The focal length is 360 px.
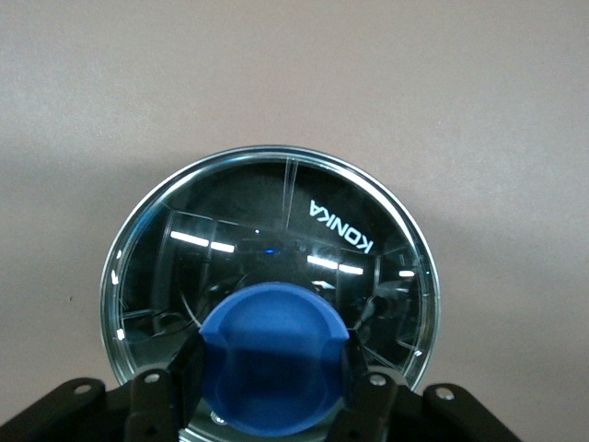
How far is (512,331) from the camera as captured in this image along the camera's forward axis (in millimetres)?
278

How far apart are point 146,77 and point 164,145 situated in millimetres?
47

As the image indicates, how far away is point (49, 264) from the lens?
25.7 cm

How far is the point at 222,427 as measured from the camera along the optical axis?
186 mm

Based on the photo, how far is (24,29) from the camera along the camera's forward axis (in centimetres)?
23.5

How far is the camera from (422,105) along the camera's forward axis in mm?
252

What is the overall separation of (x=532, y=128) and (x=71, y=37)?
0.328m

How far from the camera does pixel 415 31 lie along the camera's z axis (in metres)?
0.245

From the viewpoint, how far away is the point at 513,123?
0.256 meters

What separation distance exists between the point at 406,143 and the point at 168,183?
0.168 m

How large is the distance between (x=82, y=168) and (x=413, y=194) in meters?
0.237

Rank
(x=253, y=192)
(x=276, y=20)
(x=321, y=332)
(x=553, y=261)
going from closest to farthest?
1. (x=321, y=332)
2. (x=253, y=192)
3. (x=276, y=20)
4. (x=553, y=261)

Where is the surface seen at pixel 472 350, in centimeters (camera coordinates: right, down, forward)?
(13.8, 9.9, 27.9)

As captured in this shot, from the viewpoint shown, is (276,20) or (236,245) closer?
(236,245)

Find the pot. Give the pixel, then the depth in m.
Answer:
(272, 295), 0.133 m

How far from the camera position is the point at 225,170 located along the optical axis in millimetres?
177

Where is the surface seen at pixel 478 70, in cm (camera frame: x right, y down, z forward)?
(12.8, -10.9, 25.0)

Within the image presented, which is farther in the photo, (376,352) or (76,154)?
(76,154)
